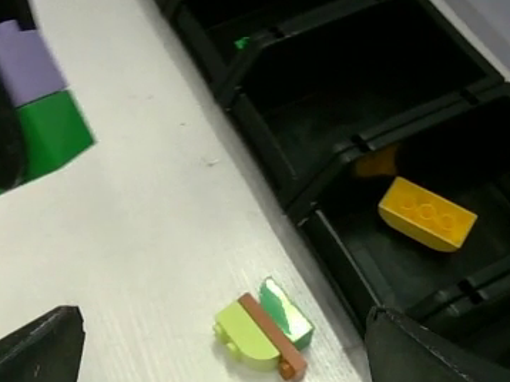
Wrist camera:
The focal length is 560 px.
Input: Scanning the photo from top to bottom, do you reach the lilac brick at [22, 57] before the dark green lego at [57, 134]?
Output: yes
Input: Moving straight from the camera at a steady speed, which of the dark green lego at [57, 134] or the yellow brick at [420, 214] would be reached later?
Output: the yellow brick
Input: Is it untrue that the yellow brick at [420, 214] is not left of the dark green lego at [57, 134]?
Output: no
Input: If you slide a card upward over the picture from the bottom, which of the lilac brick at [22, 57] or the dark green lego at [57, 134] disappears later?
Output: the lilac brick
Input: Suppose a camera move to centre the lilac brick at [22, 57] is too large. Which side of centre will the lilac brick at [22, 57] end up on, left or right?
Output: right
Input: To swap the places of the yellow brick at [420, 214] and the dark green lego at [57, 134], which way in the image must the dark green lego at [57, 134] move, left or right?
Output: right
